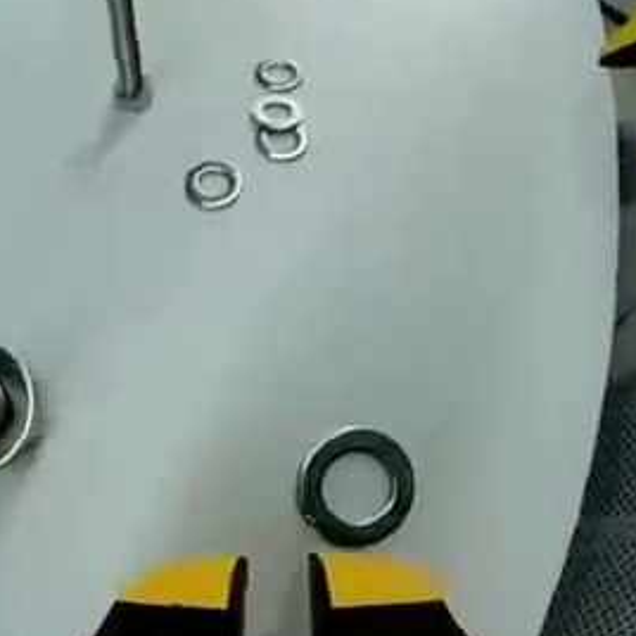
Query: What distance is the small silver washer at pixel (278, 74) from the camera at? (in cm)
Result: 19 cm or so.
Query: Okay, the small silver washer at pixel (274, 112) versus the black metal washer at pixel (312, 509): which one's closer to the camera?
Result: The black metal washer, I think.
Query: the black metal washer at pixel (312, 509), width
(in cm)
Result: roughly 4 cm
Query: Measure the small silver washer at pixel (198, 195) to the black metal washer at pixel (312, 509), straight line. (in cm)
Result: 11 cm
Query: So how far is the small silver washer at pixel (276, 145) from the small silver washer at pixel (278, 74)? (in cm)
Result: 4 cm or so.
